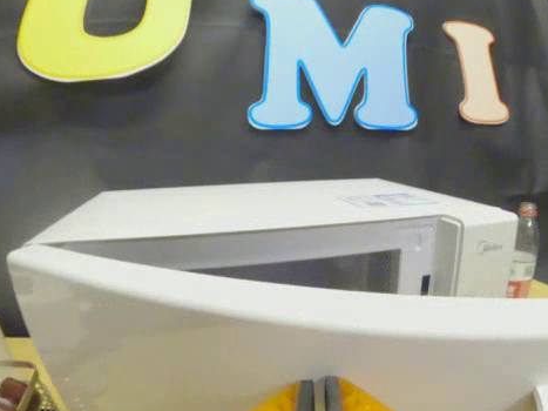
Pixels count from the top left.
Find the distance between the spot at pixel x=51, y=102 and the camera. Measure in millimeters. 530 millimeters
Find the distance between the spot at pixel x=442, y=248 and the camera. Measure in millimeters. 318 millimeters
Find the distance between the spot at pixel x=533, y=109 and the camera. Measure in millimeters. 882 millimeters
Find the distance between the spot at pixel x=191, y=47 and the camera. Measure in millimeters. 607 millimeters
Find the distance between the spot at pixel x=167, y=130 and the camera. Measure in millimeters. 612 millimeters
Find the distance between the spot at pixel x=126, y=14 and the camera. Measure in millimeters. 563 millimeters
